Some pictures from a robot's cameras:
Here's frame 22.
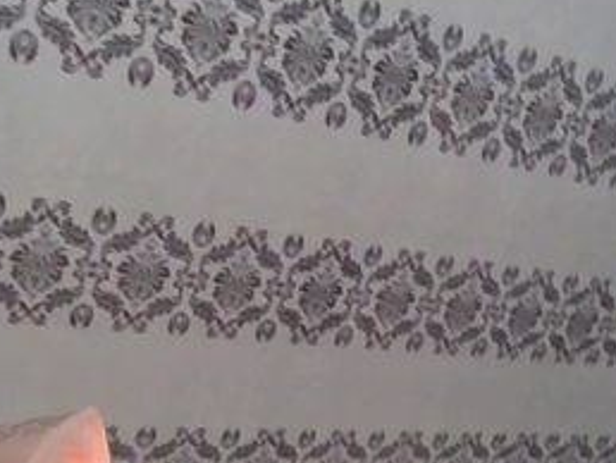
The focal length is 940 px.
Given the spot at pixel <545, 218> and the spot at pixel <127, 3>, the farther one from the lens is the spot at pixel <545, 218>.
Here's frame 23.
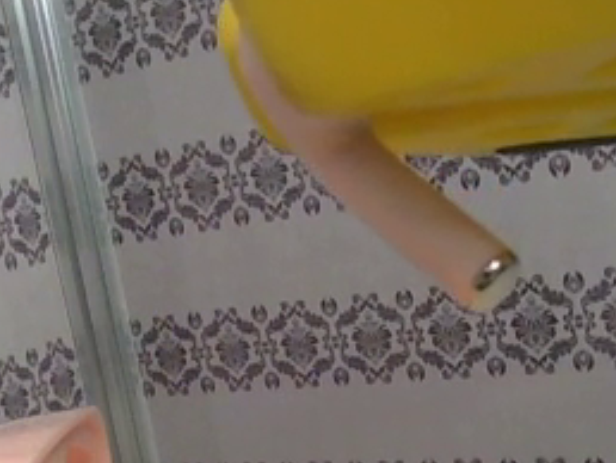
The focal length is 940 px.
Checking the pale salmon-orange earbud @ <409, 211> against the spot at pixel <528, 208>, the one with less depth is the pale salmon-orange earbud @ <409, 211>.
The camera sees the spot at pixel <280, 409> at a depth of 751 mm.
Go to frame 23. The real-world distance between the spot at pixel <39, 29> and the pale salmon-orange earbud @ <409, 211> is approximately 741 mm.
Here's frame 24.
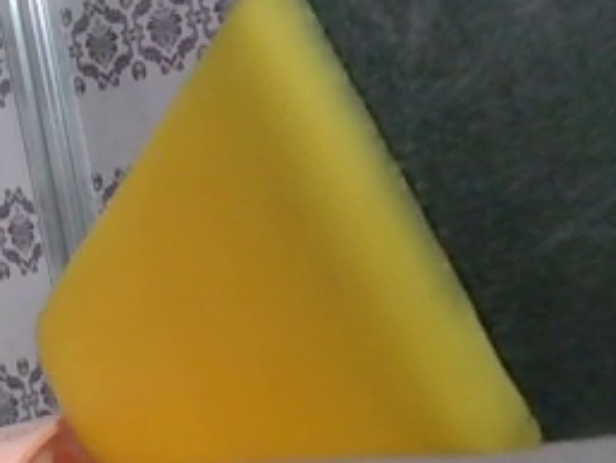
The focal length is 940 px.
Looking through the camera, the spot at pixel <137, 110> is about 760 mm away.
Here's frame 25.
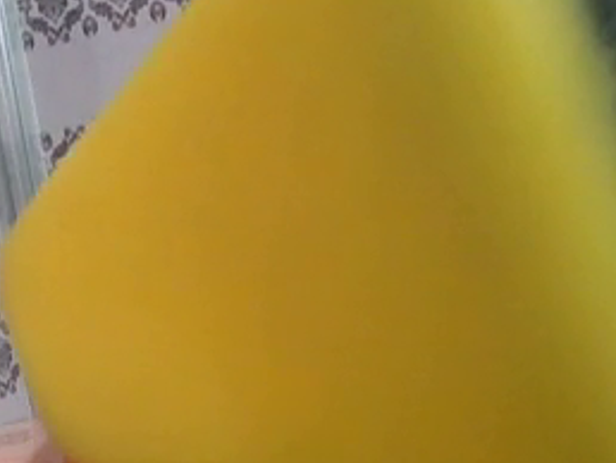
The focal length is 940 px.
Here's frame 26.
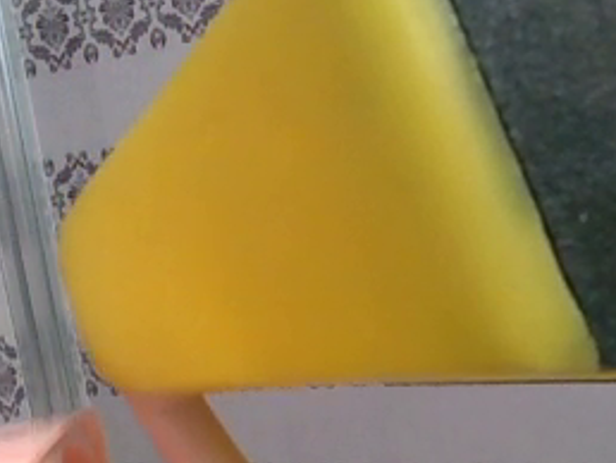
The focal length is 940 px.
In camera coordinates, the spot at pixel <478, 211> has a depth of 59 mm.
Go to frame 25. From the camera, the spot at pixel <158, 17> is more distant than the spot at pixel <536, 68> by 673 mm.
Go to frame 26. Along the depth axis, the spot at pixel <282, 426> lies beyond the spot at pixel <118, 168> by 657 mm.
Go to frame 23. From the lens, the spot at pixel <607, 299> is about 643 mm away.
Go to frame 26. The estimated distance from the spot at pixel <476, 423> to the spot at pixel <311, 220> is 637 mm.
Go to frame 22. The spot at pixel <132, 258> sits 508 mm from the camera.
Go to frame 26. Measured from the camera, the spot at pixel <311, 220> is 64 mm away.
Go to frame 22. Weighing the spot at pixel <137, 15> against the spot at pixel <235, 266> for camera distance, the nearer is the spot at pixel <137, 15>.
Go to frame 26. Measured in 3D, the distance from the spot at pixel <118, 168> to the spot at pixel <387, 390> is 638 mm.
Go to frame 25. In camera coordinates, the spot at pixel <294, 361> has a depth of 46 mm.
